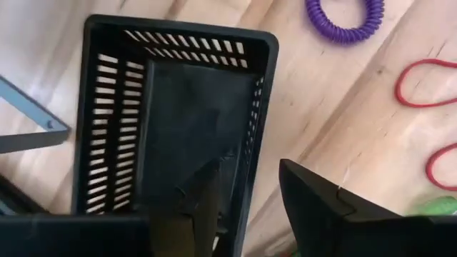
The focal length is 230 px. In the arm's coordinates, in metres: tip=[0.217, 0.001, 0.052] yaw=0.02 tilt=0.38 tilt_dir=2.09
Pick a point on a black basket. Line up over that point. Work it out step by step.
Black basket: at (176, 76)
Going straight down, the gripper lands at: (254, 166)
Offset right in the image ≈ -0.064 m
Offset up in the image ≈ 0.059 m
Image right, in the arm's axes = (cos(yaw), sin(yaw)) = (cos(0.02), sin(0.02)) = (1.000, 0.020)
Image up, in the arm's axes = (-sin(yaw), cos(yaw)) = (-0.020, 1.000)
Move = offset right × image right + offset up × image up = -0.064 × (1.000, 0.020) + 0.059 × (-0.020, 1.000) = (-0.065, 0.058) m
New position = tip + move = (0.217, 0.001) + (-0.065, 0.058) = (0.152, 0.059) m
Distance to move = √((-0.065)² + 0.058²) = 0.087 m
Lined up before the move (within 0.02 m)? 0.087 ≥ 0.02, so no
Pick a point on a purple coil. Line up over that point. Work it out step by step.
Purple coil: at (343, 36)
Going straight down, the gripper lands at: (254, 166)
Offset right in the image ≈ 0.055 m
Offset up in the image ≈ 0.080 m
Image right, in the arm's axes = (cos(yaw), sin(yaw)) = (cos(0.02), sin(0.02)) = (1.000, 0.020)
Image up, in the arm's axes = (-sin(yaw), cos(yaw)) = (-0.020, 1.000)
Move = offset right × image right + offset up × image up = 0.055 × (1.000, 0.020) + 0.080 × (-0.020, 1.000) = (0.053, 0.081) m
New position = tip + move = (0.217, 0.001) + (0.053, 0.081) = (0.270, 0.082) m
Distance to move = √(0.053² + 0.081²) = 0.097 m
Lined up before the move (within 0.02 m)? 0.097 ≥ 0.02, so no
